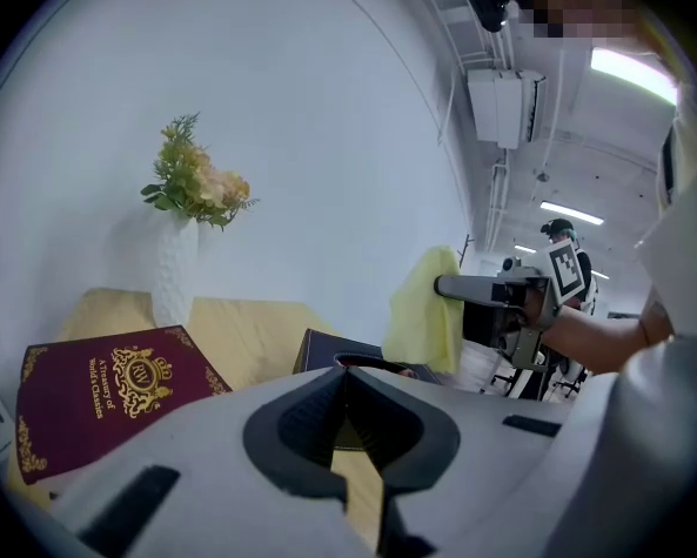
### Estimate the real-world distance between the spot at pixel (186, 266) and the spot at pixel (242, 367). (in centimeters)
Around 18.3 centimeters, point to point.

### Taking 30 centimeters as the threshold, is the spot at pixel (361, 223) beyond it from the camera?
Yes

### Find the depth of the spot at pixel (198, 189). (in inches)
Estimated at 7.6 inches.

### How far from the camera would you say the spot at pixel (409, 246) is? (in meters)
Maybe 1.146 meters.

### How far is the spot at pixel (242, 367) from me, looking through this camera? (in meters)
Close to 0.240 meters.

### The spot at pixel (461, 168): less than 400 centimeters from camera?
Yes

